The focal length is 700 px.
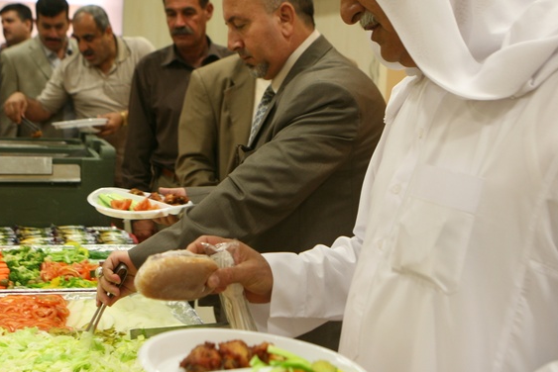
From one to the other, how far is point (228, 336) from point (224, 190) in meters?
1.00

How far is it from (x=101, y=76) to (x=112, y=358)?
323 cm

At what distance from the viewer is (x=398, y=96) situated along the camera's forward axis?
1609 millimetres

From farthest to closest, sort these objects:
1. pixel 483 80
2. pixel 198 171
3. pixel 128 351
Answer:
pixel 198 171 → pixel 128 351 → pixel 483 80

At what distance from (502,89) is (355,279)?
0.50 meters

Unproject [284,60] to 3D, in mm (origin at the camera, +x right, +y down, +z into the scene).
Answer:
(20, -458, 2570)

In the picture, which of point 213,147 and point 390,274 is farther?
point 213,147

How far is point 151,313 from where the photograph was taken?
86.2 inches

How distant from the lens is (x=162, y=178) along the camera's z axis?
13.8 feet

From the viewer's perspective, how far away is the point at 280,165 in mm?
2157

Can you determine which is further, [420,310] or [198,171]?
[198,171]

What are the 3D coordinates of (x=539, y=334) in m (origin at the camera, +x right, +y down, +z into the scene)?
(0.40, 0.23, 1.11)

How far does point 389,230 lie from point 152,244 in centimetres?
84

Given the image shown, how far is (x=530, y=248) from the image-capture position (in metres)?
1.11

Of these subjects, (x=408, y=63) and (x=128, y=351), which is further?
(x=128, y=351)

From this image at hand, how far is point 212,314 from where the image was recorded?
2477 millimetres

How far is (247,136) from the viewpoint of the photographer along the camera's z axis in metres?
3.36

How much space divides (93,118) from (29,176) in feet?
5.28

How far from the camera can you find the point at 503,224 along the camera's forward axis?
1.14 meters

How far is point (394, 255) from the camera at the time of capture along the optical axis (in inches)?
51.3

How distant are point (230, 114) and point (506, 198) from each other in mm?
2356

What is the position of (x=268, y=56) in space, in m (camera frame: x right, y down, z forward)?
(-0.04, -0.47, 2.56)

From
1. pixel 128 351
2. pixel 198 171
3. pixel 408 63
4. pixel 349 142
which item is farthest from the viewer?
pixel 198 171
